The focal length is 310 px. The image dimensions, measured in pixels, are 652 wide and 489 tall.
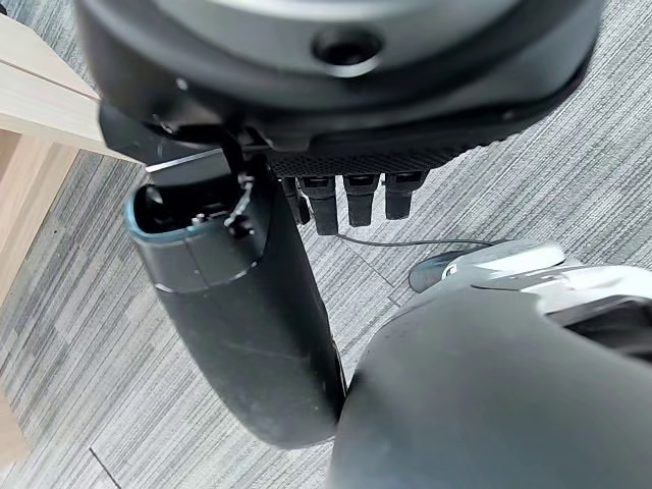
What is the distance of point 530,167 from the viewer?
54.8 cm

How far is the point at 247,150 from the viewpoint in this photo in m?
0.061

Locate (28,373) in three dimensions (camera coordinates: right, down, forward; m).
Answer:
(-0.976, 0.389, 1.005)

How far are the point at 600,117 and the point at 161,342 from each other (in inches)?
41.16

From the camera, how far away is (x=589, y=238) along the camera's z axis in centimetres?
53.7

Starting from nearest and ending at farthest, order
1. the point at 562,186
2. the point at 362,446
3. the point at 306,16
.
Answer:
the point at 306,16
the point at 362,446
the point at 562,186

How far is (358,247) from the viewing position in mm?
628

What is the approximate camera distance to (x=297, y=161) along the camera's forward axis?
2.70 inches

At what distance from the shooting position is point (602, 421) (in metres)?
0.113

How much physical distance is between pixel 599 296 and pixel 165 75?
0.225 metres

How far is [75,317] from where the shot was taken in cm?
91.6

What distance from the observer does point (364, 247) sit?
62.5cm

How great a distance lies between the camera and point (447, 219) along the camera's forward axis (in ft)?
1.952

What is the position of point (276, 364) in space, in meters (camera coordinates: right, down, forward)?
(-0.014, 0.030, 0.086)

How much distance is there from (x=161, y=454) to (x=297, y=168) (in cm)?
107.5

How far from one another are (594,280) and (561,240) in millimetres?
444

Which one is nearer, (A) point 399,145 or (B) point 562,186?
(A) point 399,145

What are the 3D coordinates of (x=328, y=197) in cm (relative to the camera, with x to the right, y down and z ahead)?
(0.1, -2.4, 13.0)

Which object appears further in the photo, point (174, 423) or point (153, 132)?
point (174, 423)

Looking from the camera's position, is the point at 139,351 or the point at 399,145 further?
the point at 139,351

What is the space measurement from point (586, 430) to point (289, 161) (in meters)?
0.140

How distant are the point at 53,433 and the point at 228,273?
142.4 centimetres

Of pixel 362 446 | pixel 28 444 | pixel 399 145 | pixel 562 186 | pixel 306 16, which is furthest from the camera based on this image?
pixel 28 444
